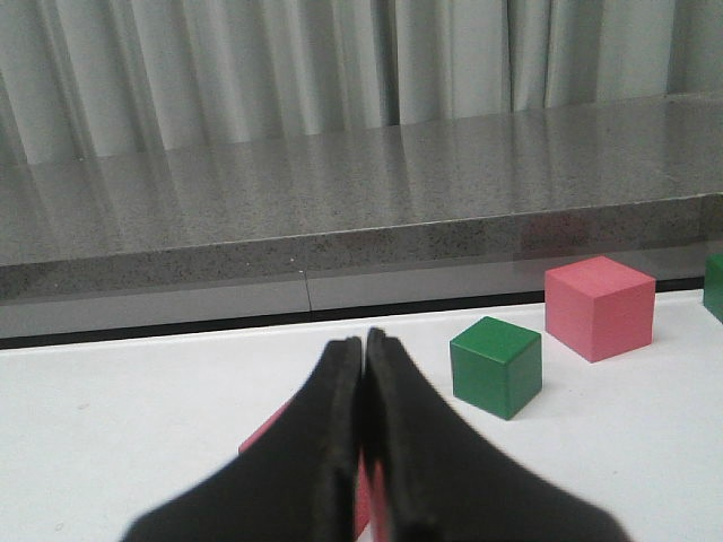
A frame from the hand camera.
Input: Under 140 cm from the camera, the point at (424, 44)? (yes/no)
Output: Yes.
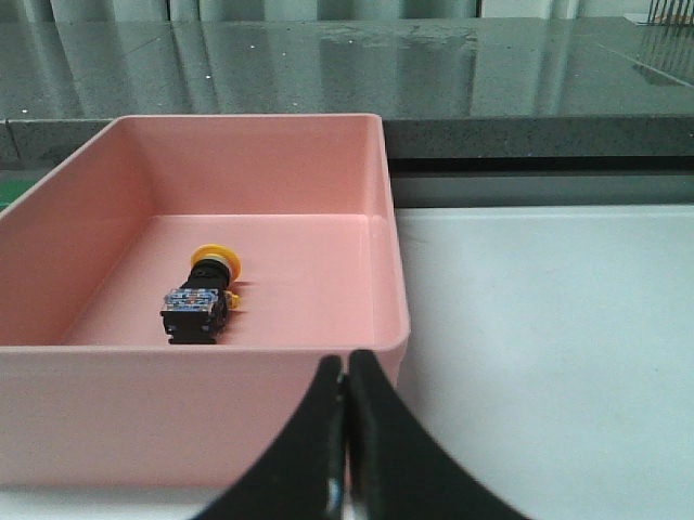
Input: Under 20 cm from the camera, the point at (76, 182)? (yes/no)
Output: No.
